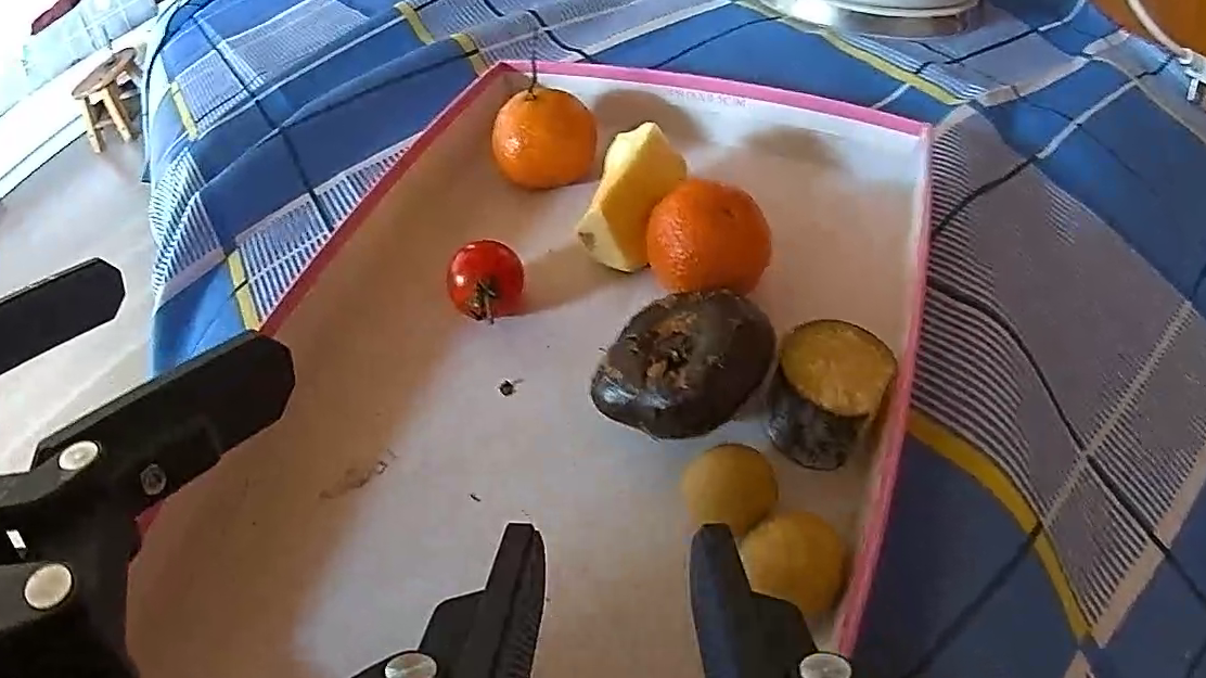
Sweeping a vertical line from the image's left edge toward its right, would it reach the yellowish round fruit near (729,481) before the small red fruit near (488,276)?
No
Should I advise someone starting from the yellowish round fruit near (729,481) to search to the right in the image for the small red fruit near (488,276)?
No
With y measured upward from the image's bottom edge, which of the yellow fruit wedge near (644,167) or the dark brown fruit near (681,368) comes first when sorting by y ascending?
The dark brown fruit
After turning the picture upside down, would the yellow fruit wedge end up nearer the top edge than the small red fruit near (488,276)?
No
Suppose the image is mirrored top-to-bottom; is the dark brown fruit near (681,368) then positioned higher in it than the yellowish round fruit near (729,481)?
No
